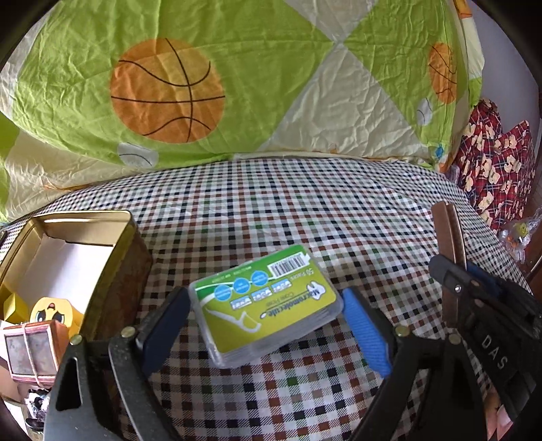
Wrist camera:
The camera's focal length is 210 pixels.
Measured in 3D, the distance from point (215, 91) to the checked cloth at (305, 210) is 0.19 metres.
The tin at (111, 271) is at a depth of 0.11 metres.
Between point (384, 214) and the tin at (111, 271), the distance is 0.29 metres.
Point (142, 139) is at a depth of 0.23 metres.
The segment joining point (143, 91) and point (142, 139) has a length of 0.07 metres.
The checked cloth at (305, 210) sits 0.23 metres from the camera.
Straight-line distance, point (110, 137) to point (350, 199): 0.35 metres.
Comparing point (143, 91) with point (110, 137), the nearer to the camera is point (143, 91).
